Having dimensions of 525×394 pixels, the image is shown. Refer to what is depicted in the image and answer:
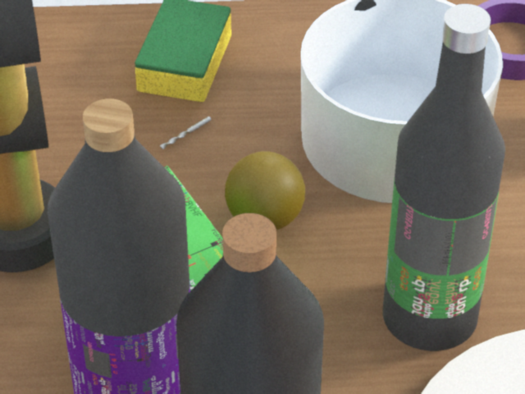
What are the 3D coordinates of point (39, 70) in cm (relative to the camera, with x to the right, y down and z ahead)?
(-20.7, -11.8, 140.5)

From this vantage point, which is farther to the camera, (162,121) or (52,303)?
(162,121)

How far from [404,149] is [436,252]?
8.6 cm

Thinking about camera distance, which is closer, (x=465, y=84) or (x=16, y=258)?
(x=465, y=84)

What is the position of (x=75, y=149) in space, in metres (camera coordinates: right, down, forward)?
(-0.165, -0.042, 1.331)

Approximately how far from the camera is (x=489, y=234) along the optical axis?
1.106 meters

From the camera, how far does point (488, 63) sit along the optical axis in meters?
1.308

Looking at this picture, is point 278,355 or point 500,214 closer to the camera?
point 278,355

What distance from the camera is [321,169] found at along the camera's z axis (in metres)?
1.303

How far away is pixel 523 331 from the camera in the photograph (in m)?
1.159

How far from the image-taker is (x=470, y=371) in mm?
1138

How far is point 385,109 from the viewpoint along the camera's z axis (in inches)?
53.62

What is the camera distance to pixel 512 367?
1146mm

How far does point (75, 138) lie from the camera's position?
1.341 m

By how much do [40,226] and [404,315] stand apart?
30.2 cm

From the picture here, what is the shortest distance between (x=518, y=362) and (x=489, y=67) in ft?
0.939

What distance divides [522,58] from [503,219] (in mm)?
184
